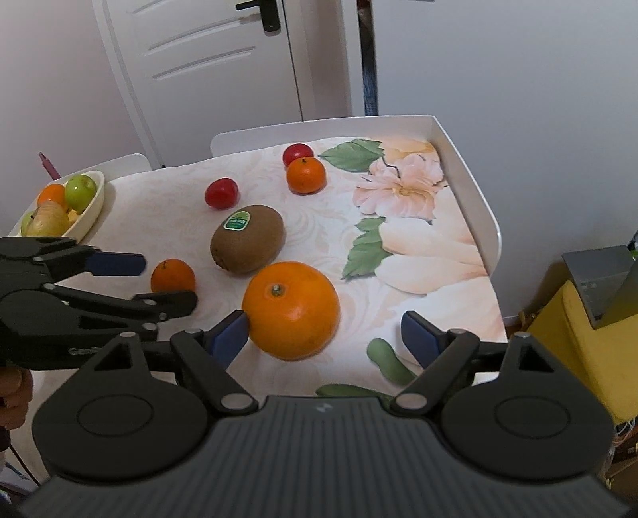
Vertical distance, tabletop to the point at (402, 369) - 0.0 inches
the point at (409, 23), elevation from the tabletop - 5.5 inches
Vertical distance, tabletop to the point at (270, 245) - 0.7 inches
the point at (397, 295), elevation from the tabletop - 0.0 inches
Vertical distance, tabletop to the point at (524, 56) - 4.4 inches
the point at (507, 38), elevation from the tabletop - 5.3 inches
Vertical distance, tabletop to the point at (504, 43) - 4.9 inches
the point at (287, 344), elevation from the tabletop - 1.1 inches
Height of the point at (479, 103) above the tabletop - 1.0 inches
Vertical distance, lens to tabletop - 6.8 inches
